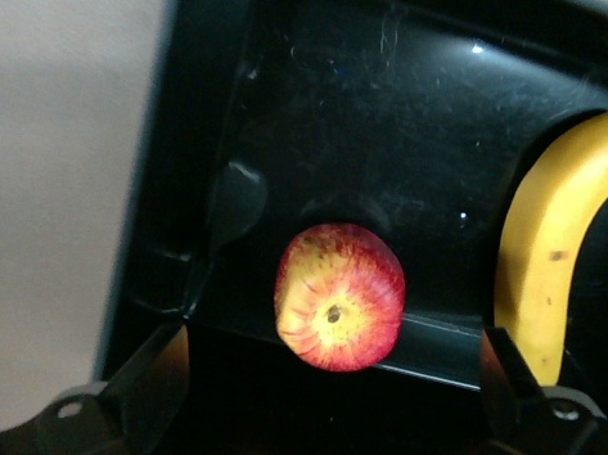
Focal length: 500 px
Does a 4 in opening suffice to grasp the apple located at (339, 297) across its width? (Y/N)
Y
